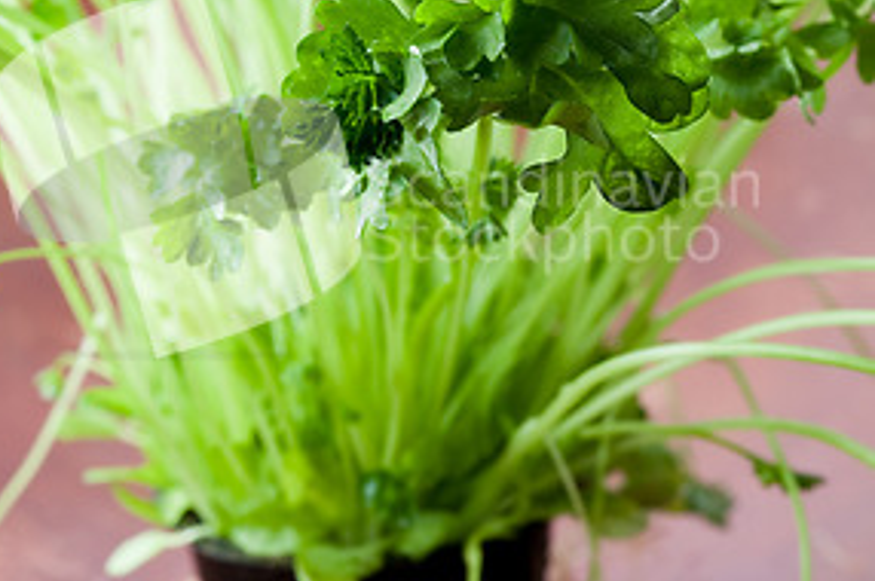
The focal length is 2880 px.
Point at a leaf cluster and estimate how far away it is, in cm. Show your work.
Position in the image: (518, 41)
Opposite edges: (319, 7), (708, 74)
Span in pixels = sqrt((708 - 319)^2 + (74 - 7)^2) = 395 px
True span: about 4.6 cm
Distance from the camera = focal length * true span / span in pixels = 2880 * 4.6 / 395 = 33.5 cm
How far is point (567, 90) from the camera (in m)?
0.337
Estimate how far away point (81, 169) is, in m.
0.441
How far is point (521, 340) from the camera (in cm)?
45.3
